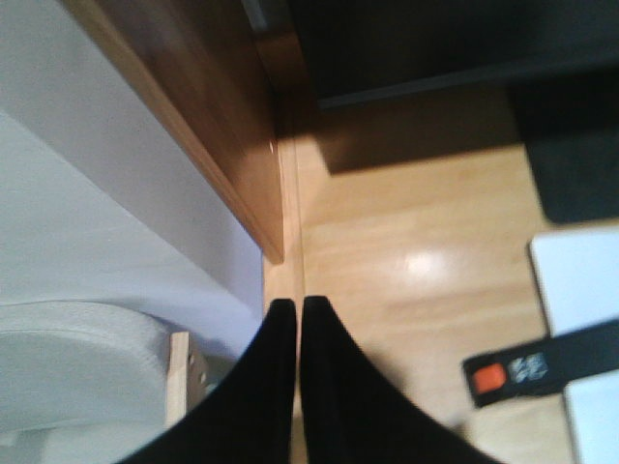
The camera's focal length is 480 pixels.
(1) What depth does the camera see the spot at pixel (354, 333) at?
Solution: 0.432 m
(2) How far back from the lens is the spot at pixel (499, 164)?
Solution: 0.479 m
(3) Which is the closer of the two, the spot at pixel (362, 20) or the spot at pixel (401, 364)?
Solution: the spot at pixel (362, 20)
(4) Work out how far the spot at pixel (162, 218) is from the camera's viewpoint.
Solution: 0.399 m
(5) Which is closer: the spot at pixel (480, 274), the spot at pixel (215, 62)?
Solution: the spot at pixel (215, 62)
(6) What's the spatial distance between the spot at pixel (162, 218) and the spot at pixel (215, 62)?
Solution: 0.137 m
